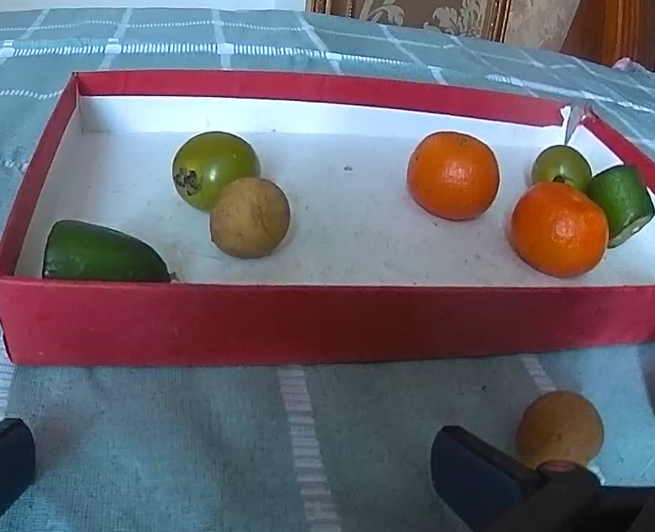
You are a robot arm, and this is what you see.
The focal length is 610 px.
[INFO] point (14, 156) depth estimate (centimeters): 26.8
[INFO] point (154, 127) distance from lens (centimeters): 30.5
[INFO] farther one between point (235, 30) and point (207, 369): point (235, 30)
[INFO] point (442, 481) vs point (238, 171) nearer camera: point (442, 481)
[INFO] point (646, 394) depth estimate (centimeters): 20.1
